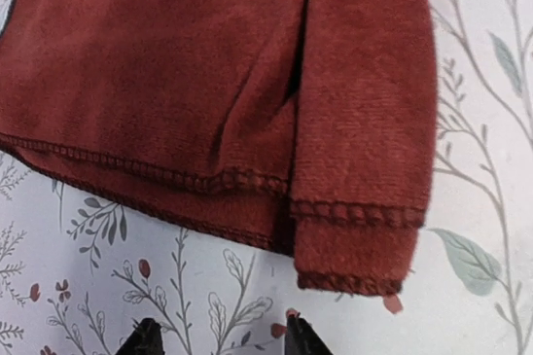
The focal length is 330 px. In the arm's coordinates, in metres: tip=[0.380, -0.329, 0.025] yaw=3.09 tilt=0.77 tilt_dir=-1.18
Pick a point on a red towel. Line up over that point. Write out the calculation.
Red towel: pixel (230, 87)
Going straight down, the gripper lands at: (245, 319)
Offset right in the image ≈ 0.000 m
Offset up in the image ≈ 0.085 m
Image right, in the arm's axes = (cos(yaw), sin(yaw)) = (cos(3.09), sin(3.09)) = (-0.999, 0.052)
Image up, in the arm's axes = (-sin(yaw), cos(yaw)) = (-0.052, -0.999)
Move = offset right × image right + offset up × image up = 0.000 × (-0.999, 0.052) + 0.085 × (-0.052, -0.999) = (-0.004, -0.085) m
Goal = tip + move = (0.380, -0.329) + (-0.004, -0.085) = (0.376, -0.414) m
Length of the move = √((-0.004)² + (-0.085)²) = 0.085 m
Lined up to begin with (within 0.02 m)? 0.085 ≥ 0.02, so no
